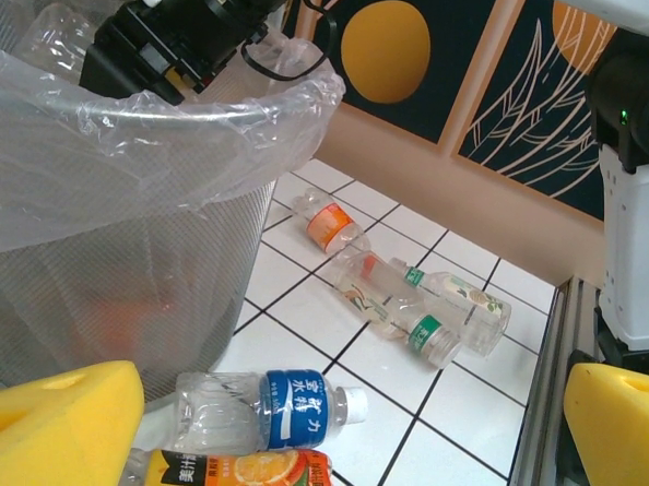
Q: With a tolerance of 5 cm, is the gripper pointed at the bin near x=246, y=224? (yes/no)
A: no
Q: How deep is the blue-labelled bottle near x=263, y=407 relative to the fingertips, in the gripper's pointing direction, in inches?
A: 6.8 in
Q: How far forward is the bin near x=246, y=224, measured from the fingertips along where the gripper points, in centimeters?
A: 20.9 cm
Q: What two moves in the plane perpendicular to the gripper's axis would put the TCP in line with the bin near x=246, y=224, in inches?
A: left: 3.0 in; down: 2.5 in
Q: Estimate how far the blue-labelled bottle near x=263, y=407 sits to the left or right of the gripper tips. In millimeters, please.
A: left: 69 mm
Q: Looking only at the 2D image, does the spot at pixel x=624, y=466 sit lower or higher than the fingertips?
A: lower
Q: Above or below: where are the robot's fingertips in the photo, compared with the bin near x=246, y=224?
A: below
